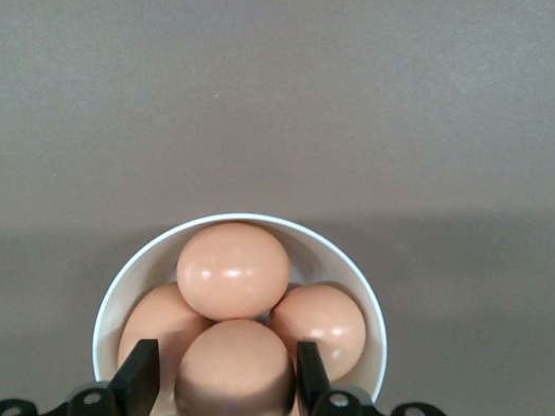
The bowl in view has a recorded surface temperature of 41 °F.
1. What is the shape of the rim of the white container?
The rim of the container is round.
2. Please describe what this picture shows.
The picture shows a white bowl of brown eggs resting on a plain grey surface, with the two black fingers of a gripper visible at the lower edge.
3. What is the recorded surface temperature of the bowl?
41 °F
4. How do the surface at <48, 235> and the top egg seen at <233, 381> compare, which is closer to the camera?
The top egg seen at <233, 381>
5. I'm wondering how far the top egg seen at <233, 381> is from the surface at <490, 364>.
16.0 cm
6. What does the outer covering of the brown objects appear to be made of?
Natural eggshell
